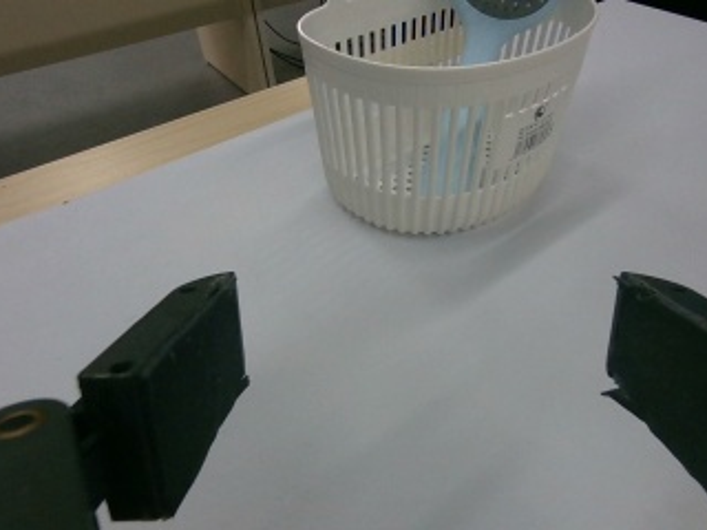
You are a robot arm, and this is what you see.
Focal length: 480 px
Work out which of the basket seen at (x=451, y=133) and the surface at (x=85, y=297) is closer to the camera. That's the basket seen at (x=451, y=133).
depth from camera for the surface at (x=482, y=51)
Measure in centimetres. 27.5 centimetres from the camera.
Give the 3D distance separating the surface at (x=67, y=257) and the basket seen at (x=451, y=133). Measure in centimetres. About 22.8 centimetres.
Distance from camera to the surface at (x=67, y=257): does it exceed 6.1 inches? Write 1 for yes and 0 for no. 1
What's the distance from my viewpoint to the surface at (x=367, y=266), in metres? About 0.267 metres.
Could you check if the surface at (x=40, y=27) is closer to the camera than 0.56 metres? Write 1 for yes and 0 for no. 0
